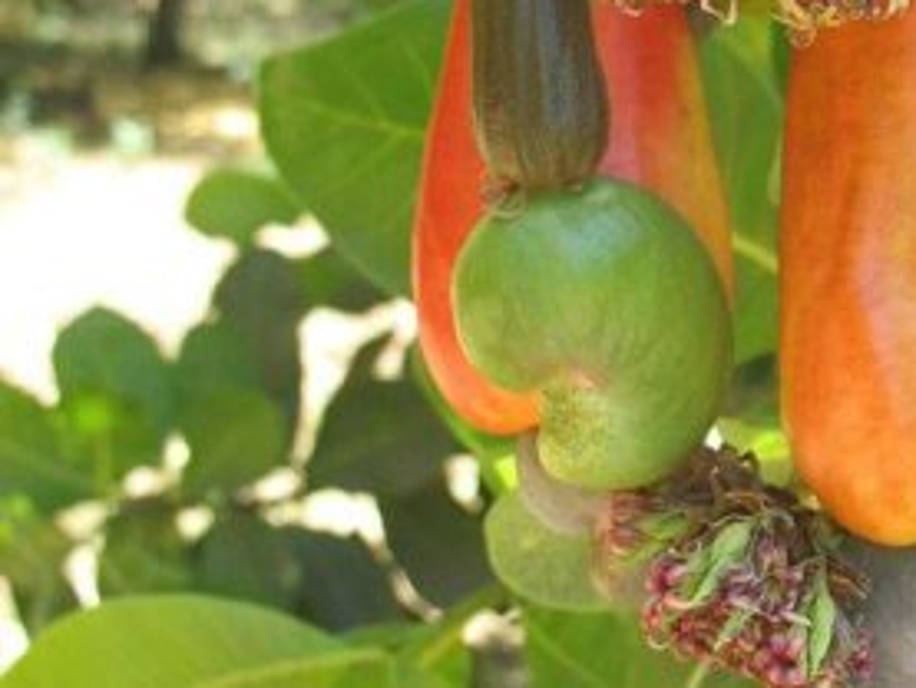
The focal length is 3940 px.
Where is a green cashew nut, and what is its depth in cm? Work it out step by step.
Location: (600, 329)
Edge pixels: (527, 196), (672, 468)
Apparent size = sqrt((672 - 527)^2 + (468 - 196)^2) = 308 px
True size ≈ 3.5 cm
Depth = focal length * true size / apparent size = 3940 * 3.5 / 308 = 44.8 cm
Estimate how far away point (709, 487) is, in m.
0.458
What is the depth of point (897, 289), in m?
0.450
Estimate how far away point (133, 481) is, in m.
0.812
